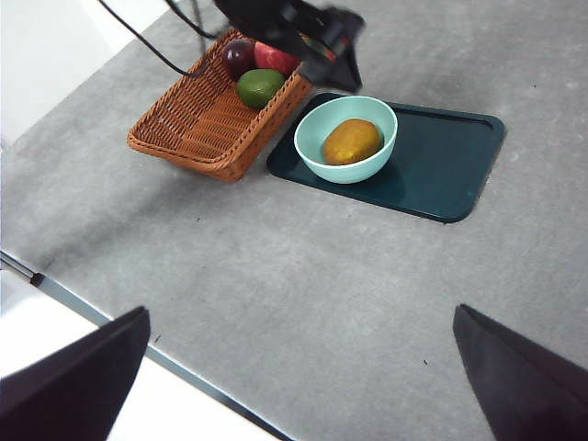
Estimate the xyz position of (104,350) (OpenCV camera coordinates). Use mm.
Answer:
(-47, 31, 99)

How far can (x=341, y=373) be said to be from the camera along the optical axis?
14.77 inches

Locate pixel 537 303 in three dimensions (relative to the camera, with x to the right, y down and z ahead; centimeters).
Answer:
(20.8, 7.5, 36.8)

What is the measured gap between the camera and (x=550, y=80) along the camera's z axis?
523 mm

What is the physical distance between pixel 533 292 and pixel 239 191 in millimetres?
355

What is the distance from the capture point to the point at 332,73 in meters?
0.422

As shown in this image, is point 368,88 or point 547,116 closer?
point 547,116

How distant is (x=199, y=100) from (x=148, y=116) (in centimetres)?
8.8

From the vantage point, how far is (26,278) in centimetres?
55.3

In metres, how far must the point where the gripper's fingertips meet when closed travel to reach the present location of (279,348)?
0.298

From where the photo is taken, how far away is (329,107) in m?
0.512

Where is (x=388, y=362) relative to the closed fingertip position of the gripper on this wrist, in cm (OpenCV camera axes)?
(7.6, 9.8, 24.7)

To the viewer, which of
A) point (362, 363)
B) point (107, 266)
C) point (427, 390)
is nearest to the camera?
point (427, 390)

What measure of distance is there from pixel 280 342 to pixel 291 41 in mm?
290

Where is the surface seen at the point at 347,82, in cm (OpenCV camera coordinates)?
(4.9, -14.4, 43.6)

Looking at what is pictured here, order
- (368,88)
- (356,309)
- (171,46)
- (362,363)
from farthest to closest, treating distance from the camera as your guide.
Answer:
(171,46) → (368,88) → (356,309) → (362,363)

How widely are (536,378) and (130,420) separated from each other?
1.354ft

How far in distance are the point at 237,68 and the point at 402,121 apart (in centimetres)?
26.8

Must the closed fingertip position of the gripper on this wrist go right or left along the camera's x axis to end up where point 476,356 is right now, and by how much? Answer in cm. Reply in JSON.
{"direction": "right", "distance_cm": 4.4}

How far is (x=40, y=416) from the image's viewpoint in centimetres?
7.9

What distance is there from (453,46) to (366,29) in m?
0.157

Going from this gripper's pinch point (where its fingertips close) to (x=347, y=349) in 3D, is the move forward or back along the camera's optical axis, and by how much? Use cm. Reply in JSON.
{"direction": "forward", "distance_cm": 26.3}

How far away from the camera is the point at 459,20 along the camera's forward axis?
2.119 feet

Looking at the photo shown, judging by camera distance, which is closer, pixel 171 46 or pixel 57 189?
pixel 57 189

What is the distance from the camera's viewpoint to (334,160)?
48.0cm

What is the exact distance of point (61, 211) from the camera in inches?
24.32

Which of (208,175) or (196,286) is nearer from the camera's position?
(196,286)
